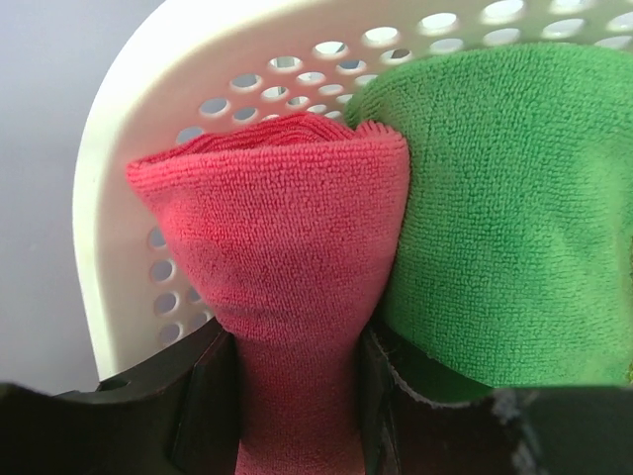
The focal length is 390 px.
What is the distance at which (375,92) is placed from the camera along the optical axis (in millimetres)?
95

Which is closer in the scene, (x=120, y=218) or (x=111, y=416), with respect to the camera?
(x=111, y=416)

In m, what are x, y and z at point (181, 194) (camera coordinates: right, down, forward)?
(-0.031, -0.010, 0.085)

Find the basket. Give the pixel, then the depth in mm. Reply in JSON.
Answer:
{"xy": [104, 238], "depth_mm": 108}

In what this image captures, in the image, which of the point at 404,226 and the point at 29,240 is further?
the point at 29,240

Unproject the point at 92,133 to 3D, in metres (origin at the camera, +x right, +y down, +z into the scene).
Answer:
(-0.056, -0.026, 0.093)

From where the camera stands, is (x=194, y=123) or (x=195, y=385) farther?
(x=194, y=123)

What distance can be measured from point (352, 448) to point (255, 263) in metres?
0.068

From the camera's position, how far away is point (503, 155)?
0.278 ft

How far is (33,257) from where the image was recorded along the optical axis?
17.3cm

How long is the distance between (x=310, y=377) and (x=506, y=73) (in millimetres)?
86

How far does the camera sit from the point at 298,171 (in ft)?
0.259

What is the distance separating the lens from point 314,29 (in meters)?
0.080

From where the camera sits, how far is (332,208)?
0.082 metres

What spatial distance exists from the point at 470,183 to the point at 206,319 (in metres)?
0.105

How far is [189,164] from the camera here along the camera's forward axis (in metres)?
0.082

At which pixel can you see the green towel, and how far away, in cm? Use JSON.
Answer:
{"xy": [504, 219], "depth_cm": 8.7}

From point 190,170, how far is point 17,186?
0.138 meters

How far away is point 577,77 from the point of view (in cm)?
8.0
